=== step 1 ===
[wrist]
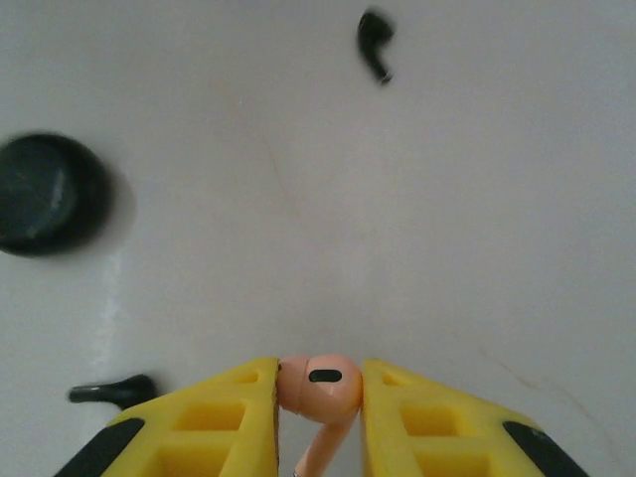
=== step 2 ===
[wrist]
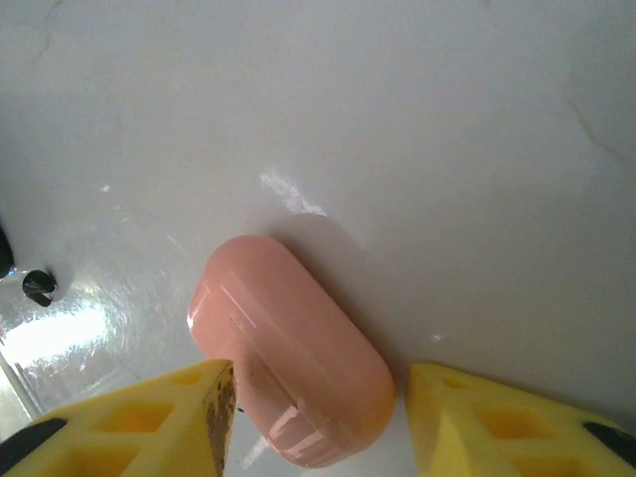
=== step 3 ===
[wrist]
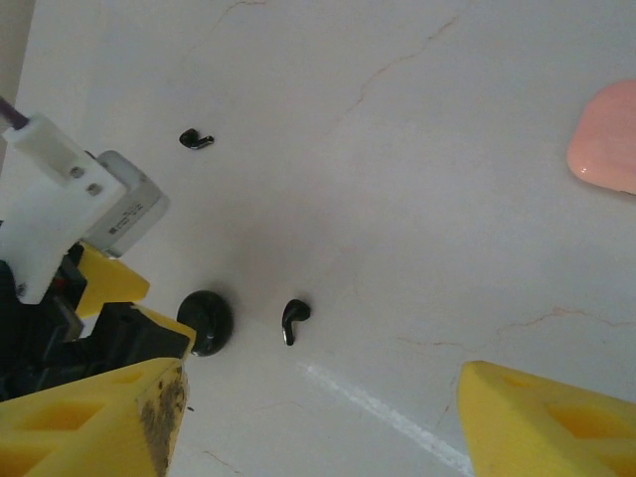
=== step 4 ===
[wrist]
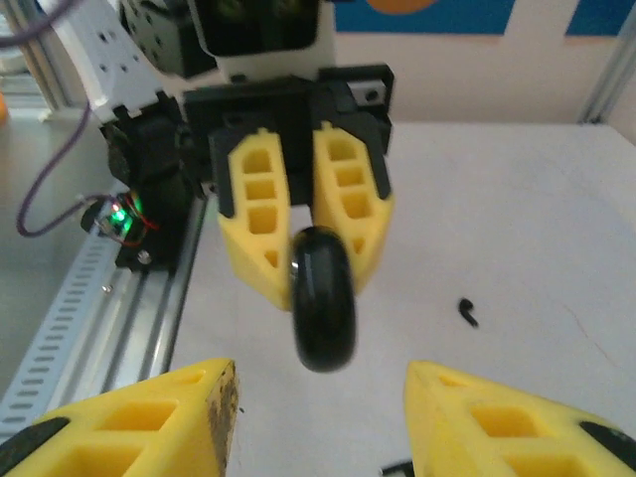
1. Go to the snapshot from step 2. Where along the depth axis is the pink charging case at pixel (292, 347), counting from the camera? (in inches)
About 3.3 in.
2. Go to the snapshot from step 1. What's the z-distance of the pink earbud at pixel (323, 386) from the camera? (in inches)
About 3.2 in.
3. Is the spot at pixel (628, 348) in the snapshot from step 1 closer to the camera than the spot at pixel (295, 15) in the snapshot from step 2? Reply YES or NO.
NO.
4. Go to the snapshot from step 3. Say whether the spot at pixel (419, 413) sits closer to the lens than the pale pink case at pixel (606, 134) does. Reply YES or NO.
NO.
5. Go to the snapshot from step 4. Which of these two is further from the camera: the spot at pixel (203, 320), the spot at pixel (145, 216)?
The spot at pixel (145, 216).
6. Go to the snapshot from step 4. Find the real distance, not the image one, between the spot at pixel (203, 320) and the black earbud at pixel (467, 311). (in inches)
About 10.7 in.
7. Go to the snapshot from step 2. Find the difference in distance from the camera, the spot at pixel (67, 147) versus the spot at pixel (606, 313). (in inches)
About 4.0 in.
